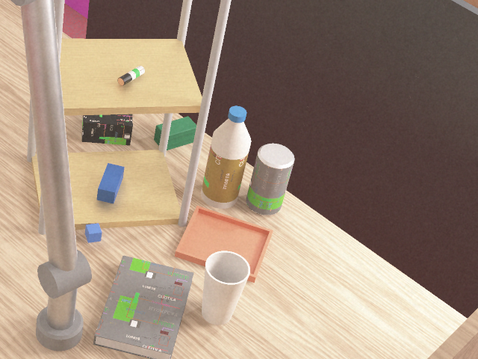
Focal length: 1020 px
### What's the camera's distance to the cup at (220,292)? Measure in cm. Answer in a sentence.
The estimated depth of the cup at (220,292) from the camera is 158 cm.

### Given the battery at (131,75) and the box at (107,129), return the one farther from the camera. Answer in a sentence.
Of the battery at (131,75) and the box at (107,129), the one sitting further away is the box.

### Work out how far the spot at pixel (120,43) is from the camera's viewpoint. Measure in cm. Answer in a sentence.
The spot at pixel (120,43) lies at roughly 171 cm from the camera.

